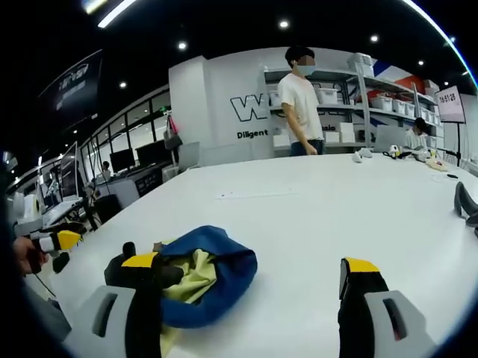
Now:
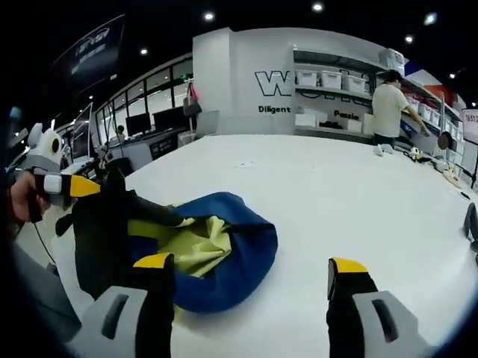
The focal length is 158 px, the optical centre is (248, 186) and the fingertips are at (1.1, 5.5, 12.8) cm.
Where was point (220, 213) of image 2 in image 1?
[204, 245]
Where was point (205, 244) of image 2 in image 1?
[192, 275]
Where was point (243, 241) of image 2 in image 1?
[227, 269]
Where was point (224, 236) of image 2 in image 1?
[209, 267]
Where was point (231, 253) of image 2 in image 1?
[217, 281]
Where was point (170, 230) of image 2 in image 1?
[162, 265]
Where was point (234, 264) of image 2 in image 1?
[219, 290]
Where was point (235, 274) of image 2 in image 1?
[221, 298]
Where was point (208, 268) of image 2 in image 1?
[196, 296]
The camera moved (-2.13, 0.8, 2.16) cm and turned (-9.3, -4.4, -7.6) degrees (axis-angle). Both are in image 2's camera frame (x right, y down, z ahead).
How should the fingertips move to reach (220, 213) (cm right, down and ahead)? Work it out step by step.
In image 1: (204, 245)
Lens distortion: small
Without the rotation = (204, 245) rotated by (9.3, 4.4, 7.6) degrees = (213, 211)
Disparity in x = 213 − 220 = -7 px, too small to triangulate
Estimated depth ≈ 23.1 cm
Right of the camera = (x − centre x) × depth ÷ focal length = (220 − 248) × 23.1 ÷ 158 = -4.1 cm
Down from the camera = (y − centre y) × depth ÷ focal length = (213 − 186) × 23.1 ÷ 158 = 3.9 cm
Offset = (right, down, depth) − fingertips = (-4.1, 3.9, 23.1) − (1.1, 5.5, 12.8) = (-5.2, -1.6, 10.3) cm
Would the fingertips close on that exact spot? no
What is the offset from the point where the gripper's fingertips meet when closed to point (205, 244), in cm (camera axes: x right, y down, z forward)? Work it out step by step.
In image 1: (192, 275)
Lens distortion: too large to triangulate
Estimated depth ≈ 19.3 cm
Right of the camera ≈ -5.7 cm
Down from the camera ≈ 7.6 cm
Offset = (right, down, depth) − fingertips = (-5.7, 7.6, 19.3) − (1.1, 5.5, 12.8) = (-6.8, 2.1, 6.5) cm
Would the fingertips close on that exact spot? no
